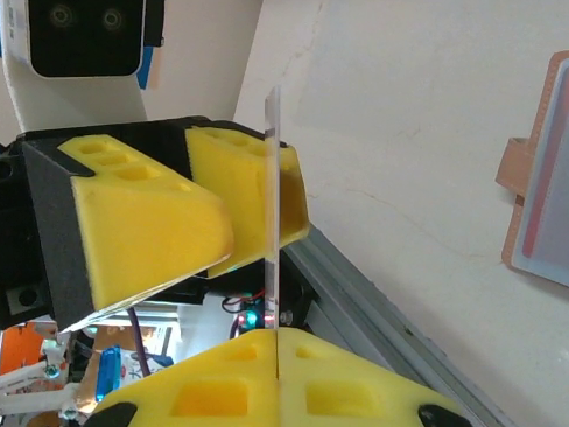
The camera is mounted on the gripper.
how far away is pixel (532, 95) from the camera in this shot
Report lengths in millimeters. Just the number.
227
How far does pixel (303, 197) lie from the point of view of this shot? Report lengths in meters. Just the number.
0.135
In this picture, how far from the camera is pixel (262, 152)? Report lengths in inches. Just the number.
6.1
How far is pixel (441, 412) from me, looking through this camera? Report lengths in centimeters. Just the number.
6.3
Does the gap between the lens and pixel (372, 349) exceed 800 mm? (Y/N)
N
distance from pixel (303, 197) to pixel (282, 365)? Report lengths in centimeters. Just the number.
6.7
